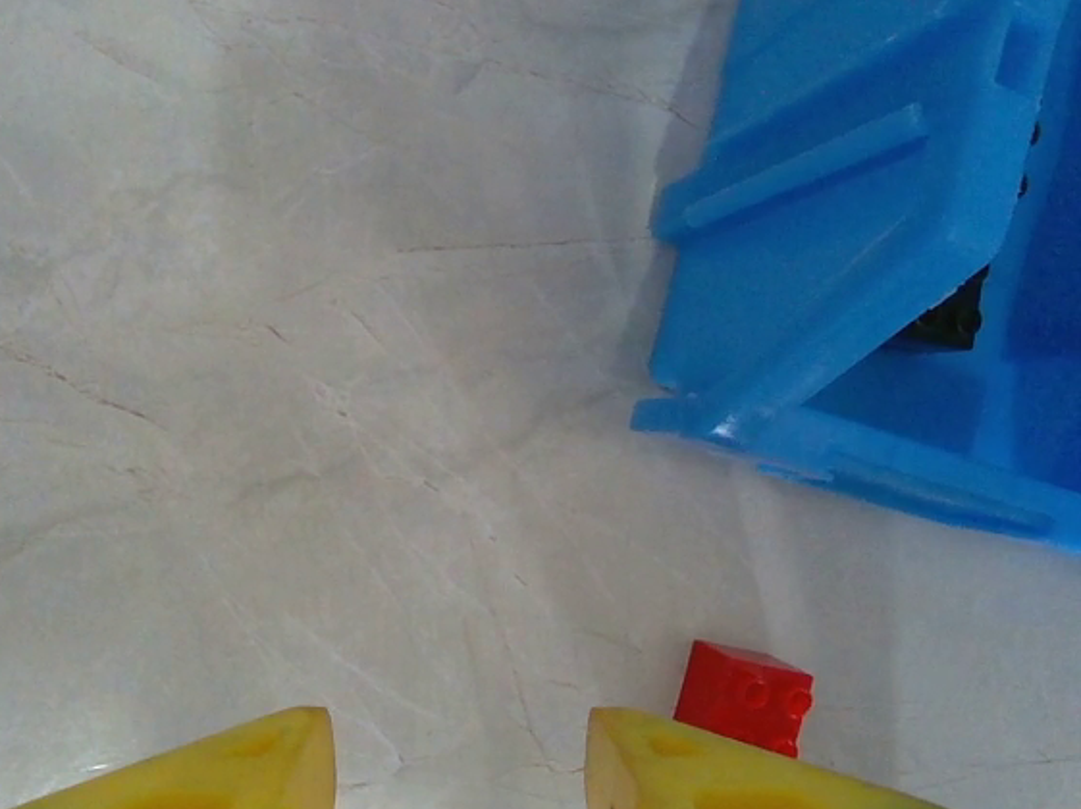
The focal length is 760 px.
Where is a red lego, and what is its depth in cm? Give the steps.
Location: (744, 696)
Opposite edges: (685, 677), (804, 714)
Apparent size = sqrt((804 - 685)**2 + (714 - 677)**2) = 125 px
Real size ~ 3.6 cm
Depth = focal length * real size / apparent size = 760 * 3.6 / 125 = 21.9 cm
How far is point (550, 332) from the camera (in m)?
0.220
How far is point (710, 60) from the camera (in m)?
0.227
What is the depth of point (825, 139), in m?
0.164
